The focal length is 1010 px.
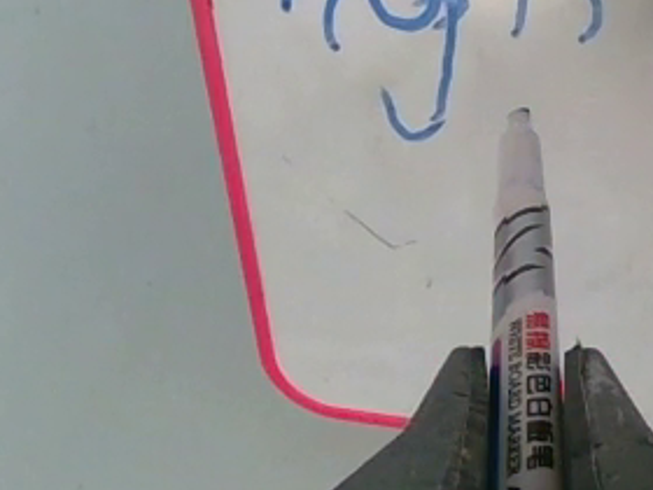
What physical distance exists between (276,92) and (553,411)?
181 mm

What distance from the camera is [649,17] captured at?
0.772ft

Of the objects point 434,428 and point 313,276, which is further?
point 313,276

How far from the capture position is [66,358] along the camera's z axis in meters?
0.418

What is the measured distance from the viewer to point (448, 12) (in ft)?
0.831

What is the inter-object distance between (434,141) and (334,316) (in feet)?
0.261

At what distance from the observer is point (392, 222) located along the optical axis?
0.301 m

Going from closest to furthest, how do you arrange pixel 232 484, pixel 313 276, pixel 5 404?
pixel 313 276
pixel 232 484
pixel 5 404

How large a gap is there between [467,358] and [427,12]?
142 mm

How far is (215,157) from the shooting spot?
0.416m

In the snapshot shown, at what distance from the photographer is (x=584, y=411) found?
0.110 metres

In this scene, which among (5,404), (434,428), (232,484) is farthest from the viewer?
(5,404)

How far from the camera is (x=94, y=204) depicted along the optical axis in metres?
0.427

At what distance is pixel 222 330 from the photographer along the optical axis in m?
0.402

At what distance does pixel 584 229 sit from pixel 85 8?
0.255m

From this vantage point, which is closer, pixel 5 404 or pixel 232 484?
pixel 232 484

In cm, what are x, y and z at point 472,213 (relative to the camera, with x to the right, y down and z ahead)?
(4.3, -0.9, 28.9)

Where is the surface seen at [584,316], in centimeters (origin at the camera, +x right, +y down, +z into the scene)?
(7.9, 2.2, 29.9)

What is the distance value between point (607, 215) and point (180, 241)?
19.3cm

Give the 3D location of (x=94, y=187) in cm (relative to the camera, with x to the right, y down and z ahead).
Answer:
(-8.9, -2.3, 42.9)

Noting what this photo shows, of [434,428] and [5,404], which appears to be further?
[5,404]

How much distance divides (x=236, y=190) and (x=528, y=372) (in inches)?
7.64

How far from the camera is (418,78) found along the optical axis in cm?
26.8
